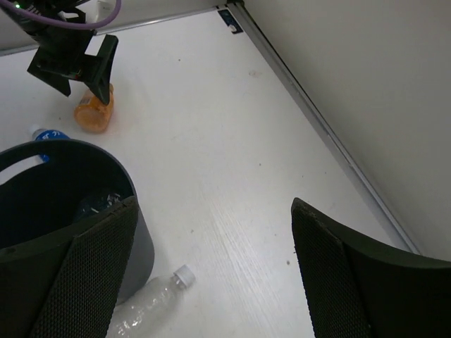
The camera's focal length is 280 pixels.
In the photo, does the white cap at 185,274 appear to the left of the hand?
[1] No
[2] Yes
[2] Yes
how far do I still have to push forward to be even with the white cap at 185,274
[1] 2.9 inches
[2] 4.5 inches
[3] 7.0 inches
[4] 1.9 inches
[1] 2.9 inches
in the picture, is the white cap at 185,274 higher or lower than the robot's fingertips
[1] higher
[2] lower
[2] lower
